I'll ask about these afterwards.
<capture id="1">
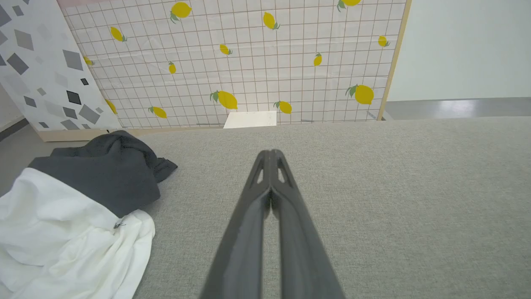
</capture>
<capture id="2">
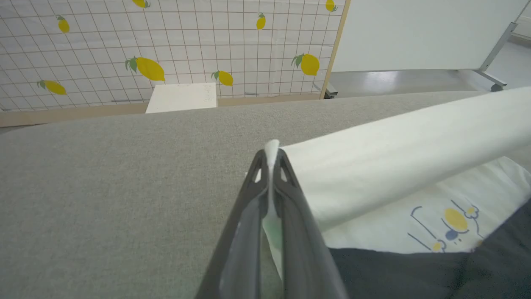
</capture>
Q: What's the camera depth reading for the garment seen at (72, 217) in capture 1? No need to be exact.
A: Around 20 cm.
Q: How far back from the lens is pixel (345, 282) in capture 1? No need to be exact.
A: I'd estimate 20 cm.
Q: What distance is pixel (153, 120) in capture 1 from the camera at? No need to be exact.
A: The depth is 103 cm.
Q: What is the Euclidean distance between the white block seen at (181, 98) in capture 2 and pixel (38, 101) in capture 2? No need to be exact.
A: I'd say 54 cm.
